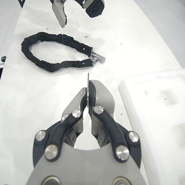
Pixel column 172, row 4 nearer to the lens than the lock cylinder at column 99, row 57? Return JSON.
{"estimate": false}
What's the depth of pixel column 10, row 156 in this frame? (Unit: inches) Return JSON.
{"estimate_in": 7.8}
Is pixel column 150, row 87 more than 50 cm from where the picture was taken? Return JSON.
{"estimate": false}
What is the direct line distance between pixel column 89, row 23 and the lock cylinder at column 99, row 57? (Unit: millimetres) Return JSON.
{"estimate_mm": 203}
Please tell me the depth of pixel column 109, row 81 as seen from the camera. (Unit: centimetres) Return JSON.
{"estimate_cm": 28.1}
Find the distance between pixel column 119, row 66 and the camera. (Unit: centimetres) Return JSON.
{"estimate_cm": 30.3}
